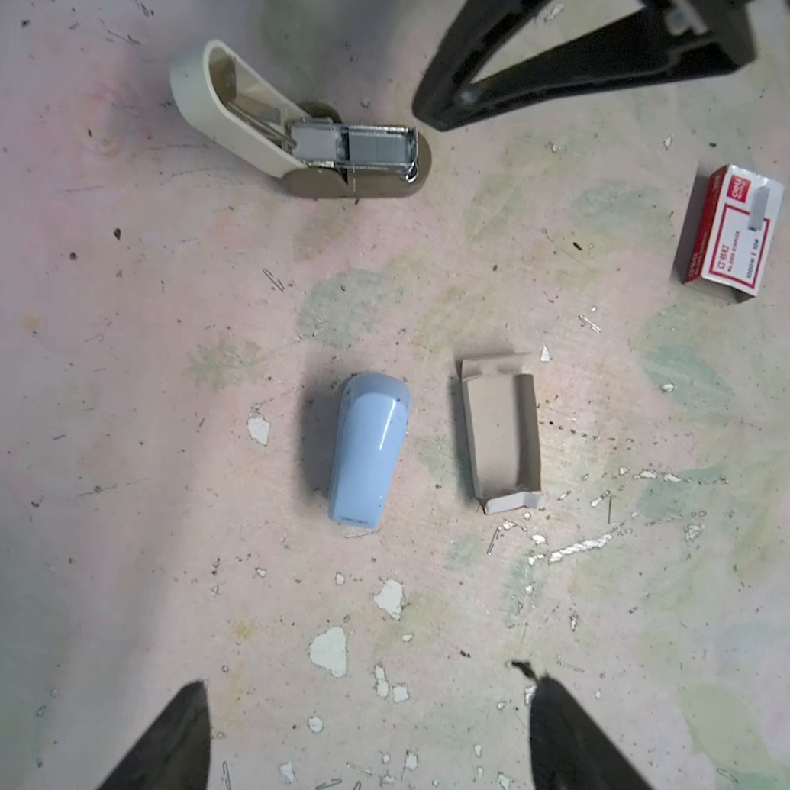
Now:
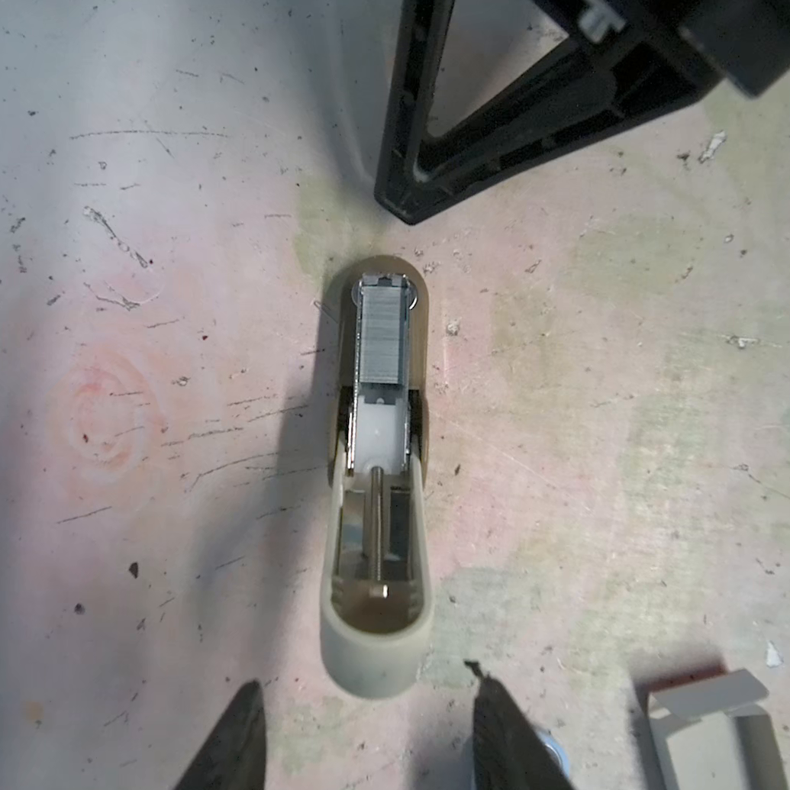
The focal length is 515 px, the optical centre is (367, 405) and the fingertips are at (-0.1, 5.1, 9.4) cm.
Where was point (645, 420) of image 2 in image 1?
[485, 188]
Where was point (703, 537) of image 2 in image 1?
[512, 272]
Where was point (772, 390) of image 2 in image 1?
[569, 183]
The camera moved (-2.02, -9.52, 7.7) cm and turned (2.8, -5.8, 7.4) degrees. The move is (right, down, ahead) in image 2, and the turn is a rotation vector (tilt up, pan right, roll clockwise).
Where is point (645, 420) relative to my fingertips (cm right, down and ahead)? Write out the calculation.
Same point in image 1: (485, 188)
Lens distortion: small, but non-square pixels can throw off triangulation
Depth by eye: about 16.3 cm
Right of the camera = (x - centre x) * depth / focal length = (645 - 367) * 16.3 / 515 = 8.8 cm
Down from the camera = (y - centre y) * depth / focal length = (420 - 405) * 16.3 / 515 = 0.5 cm
Offset = (right, down, depth) - fingertips = (8.8, 0.5, 16.3) - (-0.1, 5.1, 9.4) = (8.9, -4.6, 6.9) cm
Is that point where the fingertips would close? no
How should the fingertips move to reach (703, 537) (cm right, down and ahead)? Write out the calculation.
Same point in image 1: (512, 272)
Lens distortion: small, but non-square pixels can throw off triangulation
Depth by eye: about 16.1 cm
Right of the camera: about 10.5 cm
Down from the camera: about 3.8 cm
Offset = (right, down, depth) - fingertips = (10.5, 3.8, 16.1) - (-0.1, 5.1, 9.4) = (10.6, -1.3, 6.7) cm
Is that point where the fingertips would close? no
